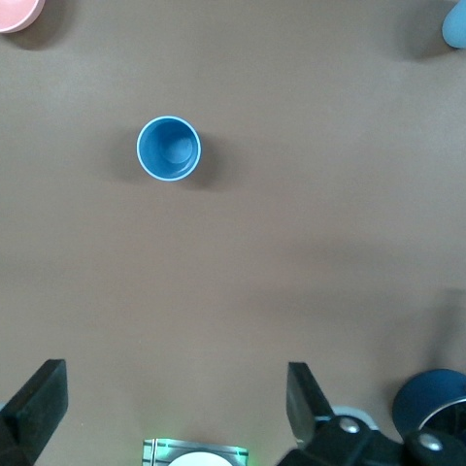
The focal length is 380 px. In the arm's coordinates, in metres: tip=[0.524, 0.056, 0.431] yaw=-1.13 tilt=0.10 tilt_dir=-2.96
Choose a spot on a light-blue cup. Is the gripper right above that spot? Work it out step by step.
Light-blue cup: at (169, 143)
Spot straight below the gripper: (203, 212)
Gap right in the image ≈ -0.049 m
Gap up in the image ≈ 0.106 m
Image right, in the arm's axes = (cos(yaw), sin(yaw)) = (cos(-1.13), sin(-1.13)) = (0.427, -0.904)
Image up, in the arm's axes = (-sin(yaw), cos(yaw)) = (0.904, 0.427)
Move = gap right × image right + gap up × image up = -0.049 × (0.427, -0.904) + 0.106 × (0.904, 0.427) = (0.075, 0.090) m
Target = tip + move = (0.524, 0.056) + (0.075, 0.090) = (0.599, 0.146) m
Length of the move = √(0.075² + 0.090²) = 0.117 m
Lined up (within 0.02 m)? 0.117 ≥ 0.02, so no
